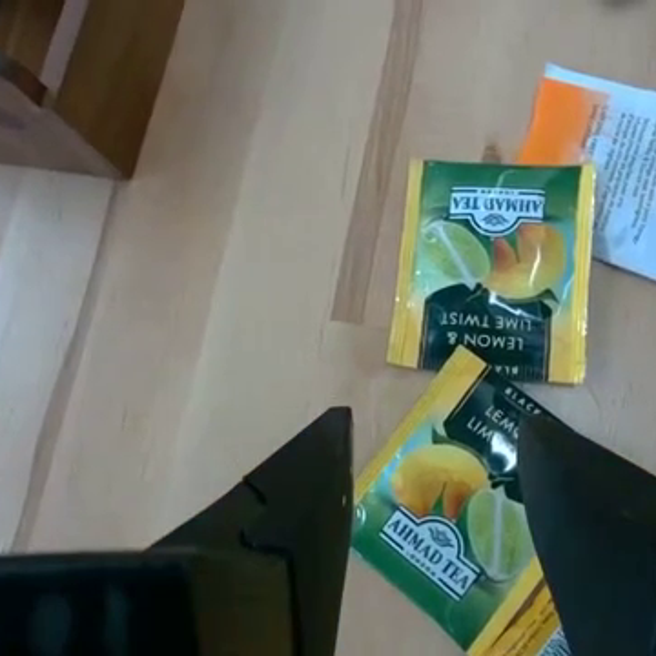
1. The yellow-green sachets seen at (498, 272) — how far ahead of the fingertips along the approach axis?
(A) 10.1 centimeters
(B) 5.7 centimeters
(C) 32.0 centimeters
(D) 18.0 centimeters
A
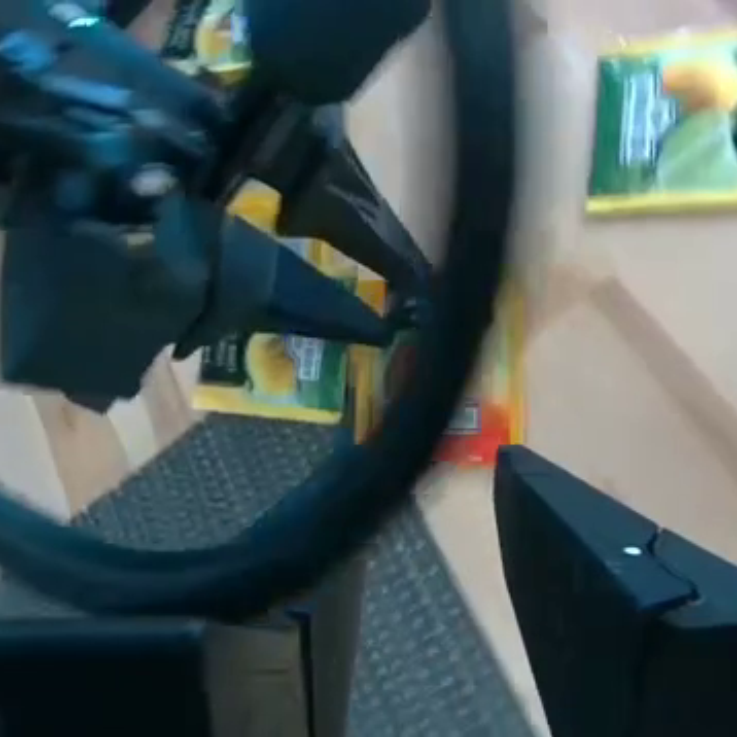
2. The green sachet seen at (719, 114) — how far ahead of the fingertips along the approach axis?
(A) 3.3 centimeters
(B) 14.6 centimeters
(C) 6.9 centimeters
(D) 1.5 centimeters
B
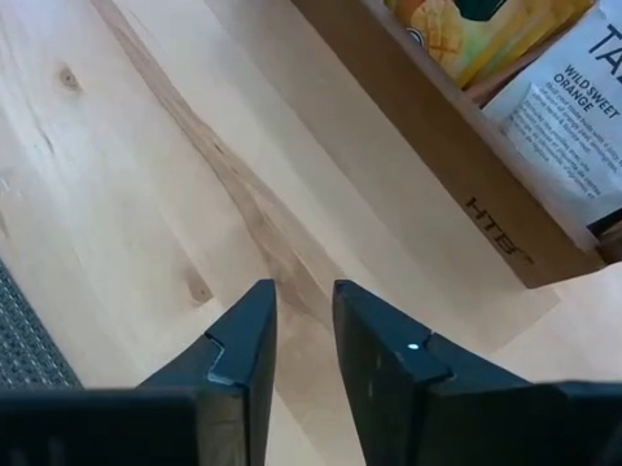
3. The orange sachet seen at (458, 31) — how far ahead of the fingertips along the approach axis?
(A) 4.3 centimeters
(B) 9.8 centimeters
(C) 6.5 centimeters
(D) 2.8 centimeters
B
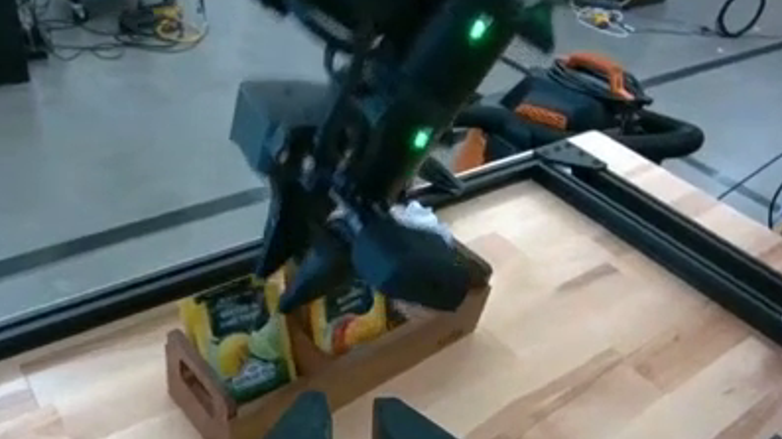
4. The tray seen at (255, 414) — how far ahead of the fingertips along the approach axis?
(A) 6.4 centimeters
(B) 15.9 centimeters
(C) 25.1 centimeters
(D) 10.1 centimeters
C
